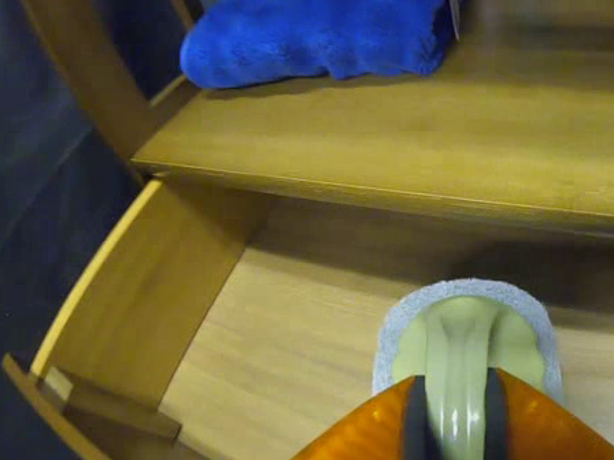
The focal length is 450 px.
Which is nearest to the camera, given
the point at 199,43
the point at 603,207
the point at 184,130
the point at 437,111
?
the point at 603,207

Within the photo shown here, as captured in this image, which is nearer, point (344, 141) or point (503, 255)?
point (344, 141)

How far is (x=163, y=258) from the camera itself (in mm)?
307

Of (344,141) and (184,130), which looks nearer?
(344,141)

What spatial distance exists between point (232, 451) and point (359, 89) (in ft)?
0.893

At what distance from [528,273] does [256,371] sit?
19.5 cm

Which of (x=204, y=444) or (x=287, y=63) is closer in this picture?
(x=287, y=63)

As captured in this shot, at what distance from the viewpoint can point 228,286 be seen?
1.169 ft

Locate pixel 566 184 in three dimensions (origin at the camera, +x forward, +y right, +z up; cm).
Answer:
(14.5, 9.5, 1.9)

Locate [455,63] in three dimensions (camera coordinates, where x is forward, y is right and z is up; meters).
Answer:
(0.231, 0.081, 0.111)

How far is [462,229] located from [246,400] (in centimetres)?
20.2

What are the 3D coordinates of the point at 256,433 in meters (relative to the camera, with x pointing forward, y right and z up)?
(0.266, -0.043, -0.150)

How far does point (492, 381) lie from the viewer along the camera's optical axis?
0.119 m

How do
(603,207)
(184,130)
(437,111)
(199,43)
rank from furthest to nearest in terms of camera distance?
(184,130)
(199,43)
(437,111)
(603,207)

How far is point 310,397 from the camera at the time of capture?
10.47 inches

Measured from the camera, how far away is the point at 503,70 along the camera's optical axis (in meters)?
0.212

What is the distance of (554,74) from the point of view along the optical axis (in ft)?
0.636

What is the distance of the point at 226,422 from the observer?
0.920ft

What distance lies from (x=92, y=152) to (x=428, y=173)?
0.718 meters

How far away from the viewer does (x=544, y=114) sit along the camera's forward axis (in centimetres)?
17.5

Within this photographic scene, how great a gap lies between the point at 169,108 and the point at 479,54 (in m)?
0.214

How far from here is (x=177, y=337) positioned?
12.84 inches

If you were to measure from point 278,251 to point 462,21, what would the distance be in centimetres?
24.2
